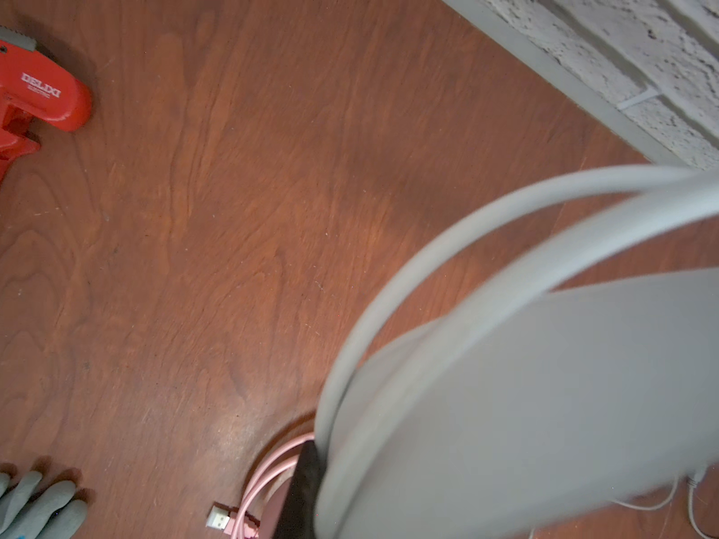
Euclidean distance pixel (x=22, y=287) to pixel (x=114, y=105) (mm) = 151
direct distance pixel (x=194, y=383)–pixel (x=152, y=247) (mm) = 116
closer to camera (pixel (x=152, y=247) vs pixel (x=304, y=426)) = pixel (x=152, y=247)
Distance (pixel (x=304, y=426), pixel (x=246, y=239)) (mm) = 175
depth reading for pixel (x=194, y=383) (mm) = 252
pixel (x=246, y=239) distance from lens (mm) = 255
